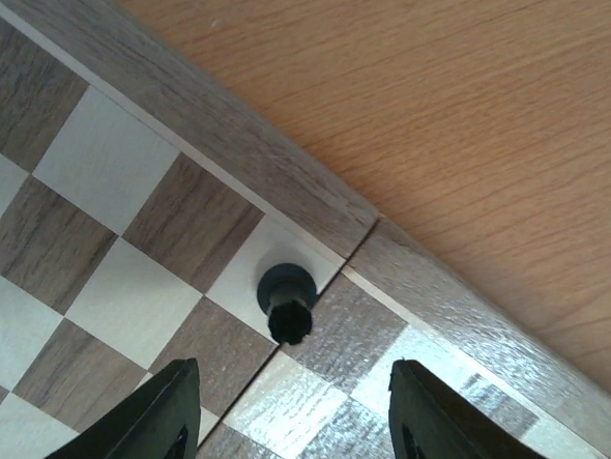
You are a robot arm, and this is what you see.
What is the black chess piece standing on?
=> The black chess piece is standing on a checkered board.
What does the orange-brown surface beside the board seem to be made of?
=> wood or wood-look laminate
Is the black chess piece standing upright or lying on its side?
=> standing upright
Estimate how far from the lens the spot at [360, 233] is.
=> ~12.1 cm
